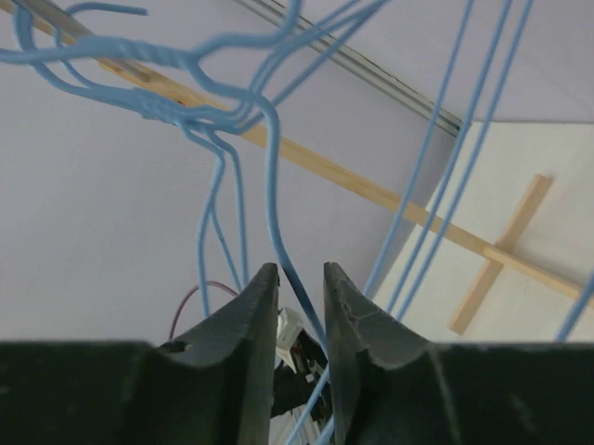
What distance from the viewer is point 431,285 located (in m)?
0.736

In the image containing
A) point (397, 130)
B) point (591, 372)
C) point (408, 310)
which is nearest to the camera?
point (591, 372)

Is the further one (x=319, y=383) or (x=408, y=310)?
(x=408, y=310)

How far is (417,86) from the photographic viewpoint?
2.648 feet

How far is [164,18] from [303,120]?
32.4cm

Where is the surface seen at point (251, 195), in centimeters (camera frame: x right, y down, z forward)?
(-9.8, -5.9, 86.6)

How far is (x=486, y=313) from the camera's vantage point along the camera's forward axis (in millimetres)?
594

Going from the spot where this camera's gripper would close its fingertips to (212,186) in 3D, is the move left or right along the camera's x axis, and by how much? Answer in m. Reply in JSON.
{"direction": "left", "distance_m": 0.160}

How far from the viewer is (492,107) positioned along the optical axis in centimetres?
36.6

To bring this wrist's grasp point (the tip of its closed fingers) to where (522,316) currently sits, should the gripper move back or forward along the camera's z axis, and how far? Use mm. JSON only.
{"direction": "forward", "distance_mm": 389}

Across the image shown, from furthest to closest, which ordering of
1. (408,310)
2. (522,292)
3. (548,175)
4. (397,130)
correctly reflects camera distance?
(397,130), (408,310), (548,175), (522,292)

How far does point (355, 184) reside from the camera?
0.522 meters

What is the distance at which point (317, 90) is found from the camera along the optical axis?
2.730 ft

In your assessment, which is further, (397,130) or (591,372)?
(397,130)

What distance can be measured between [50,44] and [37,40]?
0.065 feet

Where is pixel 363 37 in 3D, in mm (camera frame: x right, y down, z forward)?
(118, -330, 710)

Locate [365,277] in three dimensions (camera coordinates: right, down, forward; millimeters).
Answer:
(166, 134, 970)

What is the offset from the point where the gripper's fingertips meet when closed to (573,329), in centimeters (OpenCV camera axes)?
(32.6, 11.0, 31.5)

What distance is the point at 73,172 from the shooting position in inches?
30.89

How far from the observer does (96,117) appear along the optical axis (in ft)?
2.518

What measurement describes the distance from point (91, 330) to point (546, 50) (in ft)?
3.126

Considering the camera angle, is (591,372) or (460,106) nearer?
(591,372)

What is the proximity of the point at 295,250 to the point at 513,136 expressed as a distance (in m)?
0.493

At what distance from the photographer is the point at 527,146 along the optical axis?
661mm

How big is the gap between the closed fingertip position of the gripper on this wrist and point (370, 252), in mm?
826

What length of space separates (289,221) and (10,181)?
548 mm

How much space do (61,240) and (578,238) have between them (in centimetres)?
89.5
